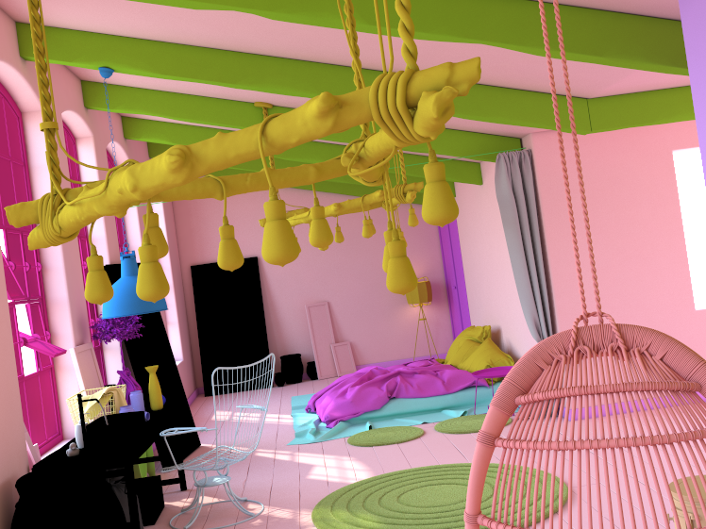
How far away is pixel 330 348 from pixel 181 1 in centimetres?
1005

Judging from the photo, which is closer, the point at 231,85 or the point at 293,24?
the point at 293,24

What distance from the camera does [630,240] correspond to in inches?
338

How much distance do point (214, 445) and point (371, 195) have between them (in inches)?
147

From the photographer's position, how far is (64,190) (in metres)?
3.08

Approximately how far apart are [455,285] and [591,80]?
24.8 feet

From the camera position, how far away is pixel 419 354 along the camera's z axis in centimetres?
1450

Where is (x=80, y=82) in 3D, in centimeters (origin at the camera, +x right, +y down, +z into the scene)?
(-282, -188, 853)

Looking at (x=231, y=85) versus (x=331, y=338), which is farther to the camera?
(x=331, y=338)

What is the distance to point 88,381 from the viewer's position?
706 cm

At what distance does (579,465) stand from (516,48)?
127 inches

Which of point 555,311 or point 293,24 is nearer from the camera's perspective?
point 293,24

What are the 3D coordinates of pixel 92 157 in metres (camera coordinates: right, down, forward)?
(-2.78, -1.14, 8.82)

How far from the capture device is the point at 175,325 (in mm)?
13183

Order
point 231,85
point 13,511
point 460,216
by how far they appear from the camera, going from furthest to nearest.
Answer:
point 460,216 → point 231,85 → point 13,511

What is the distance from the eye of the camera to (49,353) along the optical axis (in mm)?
6313

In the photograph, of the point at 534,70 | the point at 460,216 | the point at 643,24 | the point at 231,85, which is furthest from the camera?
the point at 460,216

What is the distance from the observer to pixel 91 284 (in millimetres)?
2926

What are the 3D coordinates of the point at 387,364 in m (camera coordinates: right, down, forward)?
(0.59, 1.72, 14.44)

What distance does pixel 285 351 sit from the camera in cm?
1435

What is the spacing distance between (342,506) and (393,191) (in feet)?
9.43

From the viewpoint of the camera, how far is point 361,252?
47.4 feet

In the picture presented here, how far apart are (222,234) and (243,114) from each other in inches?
224
